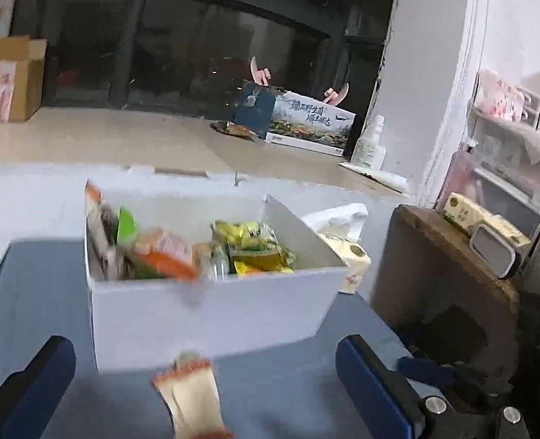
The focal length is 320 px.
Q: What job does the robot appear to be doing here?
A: Sorting or packing packaged items
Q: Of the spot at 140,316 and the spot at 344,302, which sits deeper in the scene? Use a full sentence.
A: Between the spot at 344,302 and the spot at 140,316, the one that lies farther from the camera is the spot at 344,302.
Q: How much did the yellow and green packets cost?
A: Can't tell from the photo
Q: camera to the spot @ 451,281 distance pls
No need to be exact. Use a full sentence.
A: The spot @ 451,281 lies at roughly 124 cm from the camera.
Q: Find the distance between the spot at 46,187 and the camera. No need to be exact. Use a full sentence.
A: Relative to the camera, the spot at 46,187 sits at a depth of 38 cm.
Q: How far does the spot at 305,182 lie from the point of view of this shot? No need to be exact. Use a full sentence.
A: From where the picture was taken, the spot at 305,182 is about 62 cm away.
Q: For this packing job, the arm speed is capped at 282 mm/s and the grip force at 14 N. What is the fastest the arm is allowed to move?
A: The arm may move at up to 282 mm/s.
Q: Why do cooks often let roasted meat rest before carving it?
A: Resting helps the meat hold on to its juices when it is cut.
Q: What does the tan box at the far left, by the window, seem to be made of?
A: Cardboard
